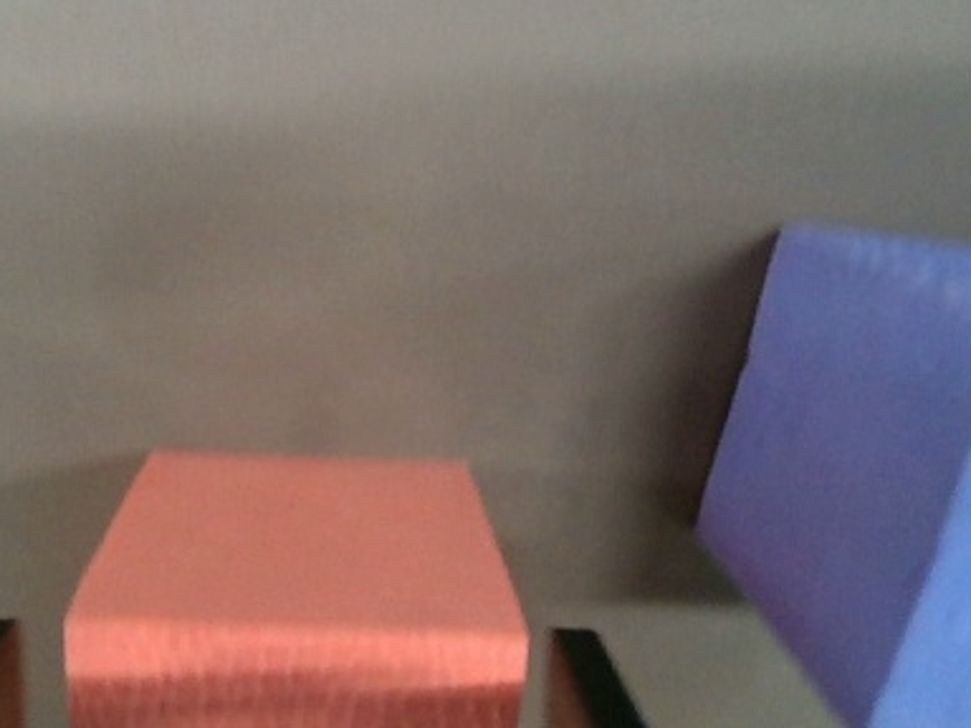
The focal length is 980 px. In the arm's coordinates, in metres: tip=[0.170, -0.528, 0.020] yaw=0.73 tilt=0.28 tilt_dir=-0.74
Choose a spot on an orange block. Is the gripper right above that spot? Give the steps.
Orange block: pixel (287, 709)
Going straight down, the gripper lands at: (285, 684)
Error right in the image ≈ 0.003 m
Error up in the image ≈ 0.027 m, after correcting for the viewing angle (in raw pixels, the point is below the landing spot)
Image right, in the arm's axes = (cos(yaw), sin(yaw)) = (cos(0.73), sin(0.73)) = (0.745, 0.667)
Image up, in the arm's axes = (-sin(yaw), cos(yaw)) = (-0.667, 0.745)
Move = error right × image right + error up × image up = 0.003 × (0.745, 0.667) + 0.027 × (-0.667, 0.745) = (-0.016, 0.022) m
New position = tip + move = (0.170, -0.528) + (-0.016, 0.022) = (0.154, -0.506) m
Distance to move = √((-0.016)² + 0.022²) = 0.027 m
Lined up (within 0.02 m)? 0.027 ≥ 0.02, so no
